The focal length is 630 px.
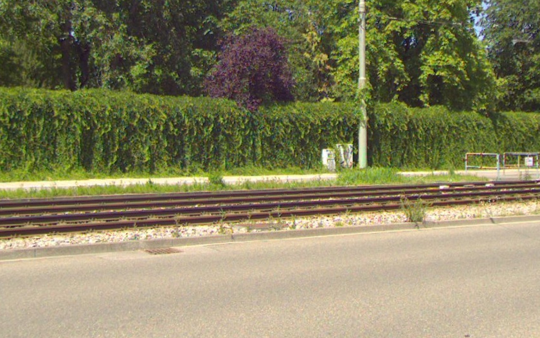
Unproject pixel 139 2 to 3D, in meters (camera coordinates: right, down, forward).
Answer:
(-6.84, -8.34, 32.31)

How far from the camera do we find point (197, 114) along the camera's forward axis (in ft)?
78.2

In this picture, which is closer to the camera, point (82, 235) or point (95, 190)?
point (82, 235)

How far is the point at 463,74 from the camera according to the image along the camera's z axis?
1318 inches

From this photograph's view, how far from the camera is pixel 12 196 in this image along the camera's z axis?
556 inches

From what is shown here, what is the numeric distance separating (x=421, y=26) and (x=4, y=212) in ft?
98.1

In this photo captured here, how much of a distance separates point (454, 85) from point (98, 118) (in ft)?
67.9

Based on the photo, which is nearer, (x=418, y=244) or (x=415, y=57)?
(x=418, y=244)

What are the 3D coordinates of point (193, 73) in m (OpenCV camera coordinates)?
(-3.49, -4.15, 28.41)

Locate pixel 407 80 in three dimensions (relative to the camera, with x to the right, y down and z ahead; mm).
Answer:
(8009, -5015, 37907)

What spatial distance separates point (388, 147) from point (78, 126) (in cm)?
1529

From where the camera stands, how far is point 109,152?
2186 centimetres

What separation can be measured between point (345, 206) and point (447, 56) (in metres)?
20.3

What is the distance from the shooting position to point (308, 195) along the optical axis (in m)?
17.2

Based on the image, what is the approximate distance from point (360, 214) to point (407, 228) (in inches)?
52.2

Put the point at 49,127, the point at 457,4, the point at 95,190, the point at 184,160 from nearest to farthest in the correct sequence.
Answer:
the point at 95,190 → the point at 49,127 → the point at 184,160 → the point at 457,4

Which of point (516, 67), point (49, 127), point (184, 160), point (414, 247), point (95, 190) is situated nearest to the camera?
point (414, 247)

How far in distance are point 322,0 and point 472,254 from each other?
1534 inches

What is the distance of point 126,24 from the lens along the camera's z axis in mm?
30645

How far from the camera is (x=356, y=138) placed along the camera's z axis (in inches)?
1127

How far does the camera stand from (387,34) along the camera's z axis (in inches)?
1440

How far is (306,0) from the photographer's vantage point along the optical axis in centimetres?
4652

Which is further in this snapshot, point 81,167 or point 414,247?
point 81,167
